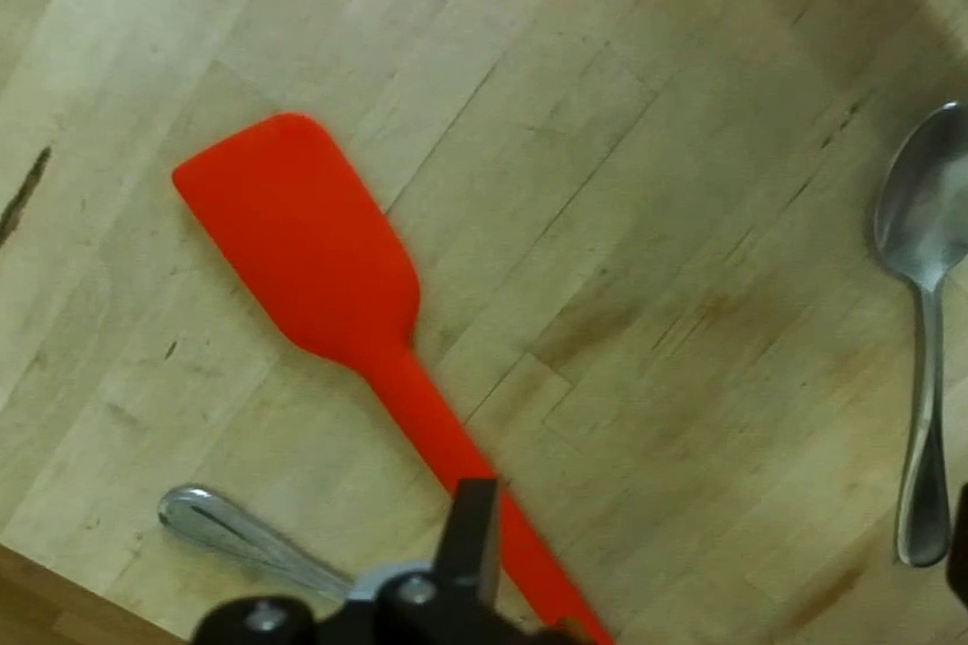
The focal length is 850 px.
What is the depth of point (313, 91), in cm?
27.6
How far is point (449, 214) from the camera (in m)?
0.295
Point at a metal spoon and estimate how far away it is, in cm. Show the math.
Pixel: (200, 514)
Opposite edges: (162, 499), (349, 577)
Size in pixels = √((349 - 162)² + (577 - 499)²) = 203 px
Physical size ≈ 8.1 cm
Distance = focal length · physical size / size in pixels = 850 · 8.1 / 203 = 33.9 cm
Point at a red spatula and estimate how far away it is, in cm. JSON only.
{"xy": [276, 196], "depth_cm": 28.7}
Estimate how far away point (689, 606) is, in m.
0.376
